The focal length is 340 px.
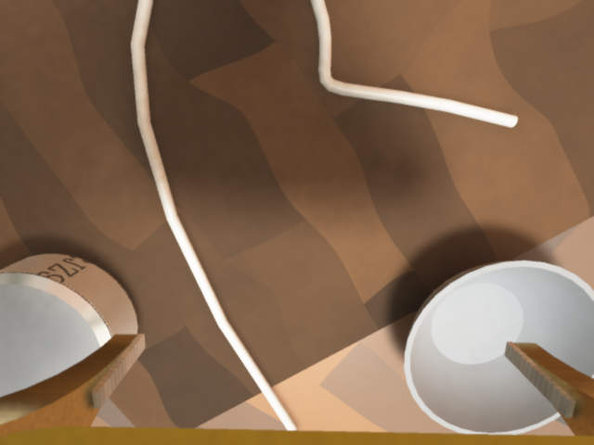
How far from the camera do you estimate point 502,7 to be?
16.4cm

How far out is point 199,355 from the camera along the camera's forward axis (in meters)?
0.212

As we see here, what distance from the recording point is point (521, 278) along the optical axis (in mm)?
187

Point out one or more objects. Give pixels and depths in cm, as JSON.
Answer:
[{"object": "bowl", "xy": [476, 337], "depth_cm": 20.5}, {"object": "can", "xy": [56, 316], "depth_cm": 16.6}]

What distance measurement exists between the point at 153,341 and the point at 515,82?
0.811 ft

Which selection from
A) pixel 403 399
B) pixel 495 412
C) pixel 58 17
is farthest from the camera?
pixel 403 399

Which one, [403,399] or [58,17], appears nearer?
[58,17]

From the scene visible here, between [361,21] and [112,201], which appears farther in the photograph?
[112,201]

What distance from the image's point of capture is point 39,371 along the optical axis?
17.4 centimetres

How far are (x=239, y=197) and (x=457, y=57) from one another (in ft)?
0.430

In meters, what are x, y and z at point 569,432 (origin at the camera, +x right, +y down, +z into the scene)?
(0.182, 0.141, 0.229)

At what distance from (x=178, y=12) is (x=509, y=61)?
16.3cm

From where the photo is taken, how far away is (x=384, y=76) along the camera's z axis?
171mm

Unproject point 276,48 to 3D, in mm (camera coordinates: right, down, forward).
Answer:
(-10, -85, 168)

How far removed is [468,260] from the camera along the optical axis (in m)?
0.197

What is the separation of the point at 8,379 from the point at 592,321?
0.983ft

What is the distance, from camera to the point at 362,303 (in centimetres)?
20.4

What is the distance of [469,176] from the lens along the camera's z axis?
18.4 centimetres
